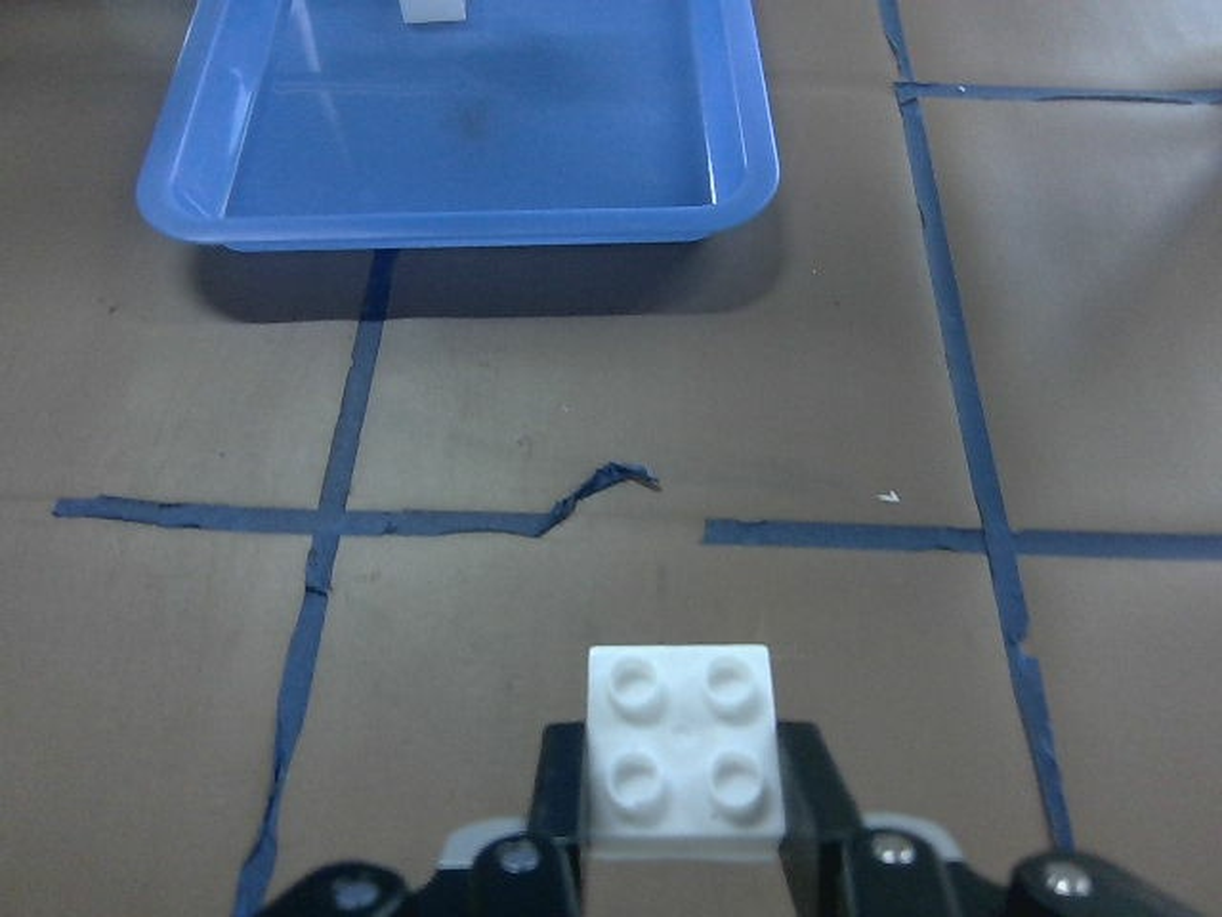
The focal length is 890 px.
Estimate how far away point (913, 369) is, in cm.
35.4
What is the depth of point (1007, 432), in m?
0.34
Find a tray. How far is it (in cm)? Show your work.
Position in the image: (459, 226)
Edge pixels: (155, 126), (772, 126)
Apparent size = 772 - 155 = 617 px
Real size ~ 26.7 cm
Distance = focal length * real size / apparent size = 890 * 26.7 / 617 = 38.5 cm
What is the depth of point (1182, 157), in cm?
41.3
